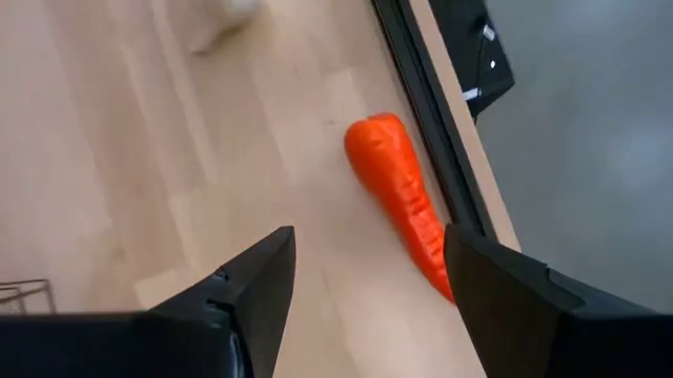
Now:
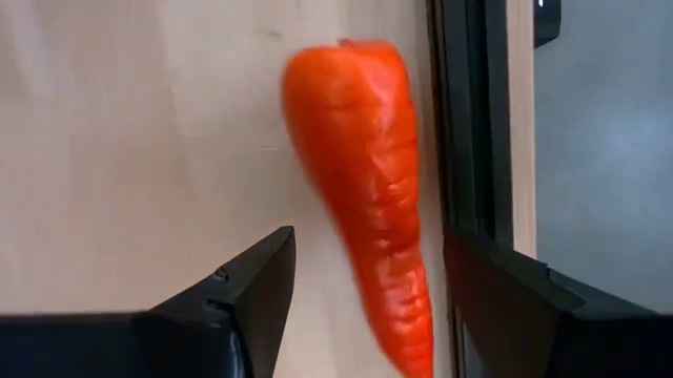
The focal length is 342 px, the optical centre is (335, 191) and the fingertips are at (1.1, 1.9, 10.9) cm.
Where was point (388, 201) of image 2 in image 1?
[407, 184]
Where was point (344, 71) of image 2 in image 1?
[372, 129]
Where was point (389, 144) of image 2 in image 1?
[401, 156]
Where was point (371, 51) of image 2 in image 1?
[383, 118]
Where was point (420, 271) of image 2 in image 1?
[435, 222]
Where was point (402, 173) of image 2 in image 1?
[411, 170]
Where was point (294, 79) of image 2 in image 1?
[349, 138]
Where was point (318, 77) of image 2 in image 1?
[360, 134]
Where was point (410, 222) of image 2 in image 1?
[422, 194]
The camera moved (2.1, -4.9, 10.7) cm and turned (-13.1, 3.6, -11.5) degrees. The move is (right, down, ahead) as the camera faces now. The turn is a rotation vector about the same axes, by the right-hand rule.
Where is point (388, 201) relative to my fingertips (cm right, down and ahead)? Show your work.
Match in image 1: (407, 184)
Lens distortion: small
With the camera's turn undone = (407, 184) rotated by (13.1, -3.6, 11.5) degrees = (394, 118)
Disparity in y = 118 − 201 = -83 px
Pixels from centre = 118 − 191 = -73 px
Depth = (focal length × move down − pixels from centre × move ahead) ÷ disparity = (342 × (-4.9) − (-73) × 10.7) ÷ (-83) = (-1675.8 − (-781.1)) ÷ (-83) = -894.7 ÷ (-83) = 10.8 cm
Right of the camera = (x − centre x) × depth ÷ focal length = (388 − 335) × 10.8 ÷ 342 = 1.7 cm
Down from the camera = (y − centre y) × depth ÷ focal length = (201 − 191) × 10.8 ÷ 342 = 0.3 cm
From the fingertips = (right, down, depth) − fingertips = (1.7, 0.3, 10.8) − (1.1, 1.9, 10.9) = (0.6, -1.6, -0.1) cm
Would closing now pinch that exact spot? maybe
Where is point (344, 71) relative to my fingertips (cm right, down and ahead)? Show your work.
Match in image 1: (372, 129)
Lens distortion: small
With the camera's turn undone = (372, 129) rotated by (13.1, -3.6, 11.5) degrees = (373, 52)
Disparity in x = 373 − 344 = 29 px
Pixels from centre = 373 − 335 = 38 px
Depth = (focal length × move right − pixels from centre × move ahead) ÷ disparity = (342 × 2.1 − 38 × 10.7) ÷ 29 = (718.2 − 406.6) ÷ 29 = 311.6 ÷ 29 = 10.7 cm
Right of the camera = (x − centre x) × depth ÷ focal length = (344 − 335) × 10.7 ÷ 342 = 0.3 cm
Down from the camera = (y − centre y) × depth ÷ focal length = (71 − 191) × 10.7 ÷ 342 = -3.8 cm
From the fingertips = (right, down, depth) − fingertips = (0.3, -3.8, 10.7) − (1.1, 1.9, 10.9) = (-0.8, -5.7, -0.2) cm
Would closing now pinch that exact spot? no
